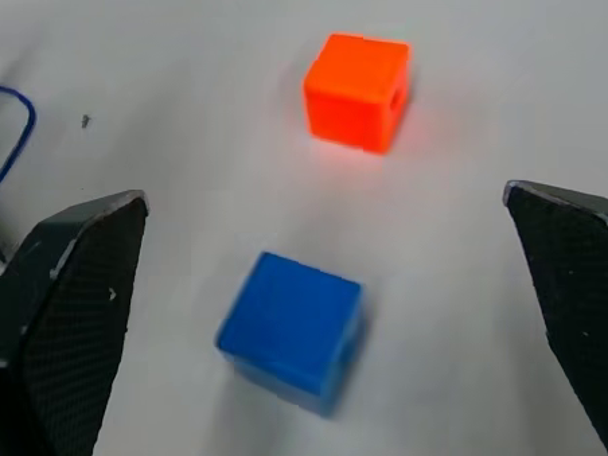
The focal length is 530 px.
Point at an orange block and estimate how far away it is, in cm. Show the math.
Location: (355, 84)
Endpoints: (342, 142), (368, 39)
Size in the image = √((368 - 342)² + (142 - 39)²) = 106 px
Real size ≈ 3.8 cm
Distance = focal length · real size / size in the image = 530 · 3.8 / 106 = 19.0 cm
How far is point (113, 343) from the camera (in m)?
0.083
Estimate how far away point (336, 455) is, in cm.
13.4
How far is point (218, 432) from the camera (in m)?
0.141
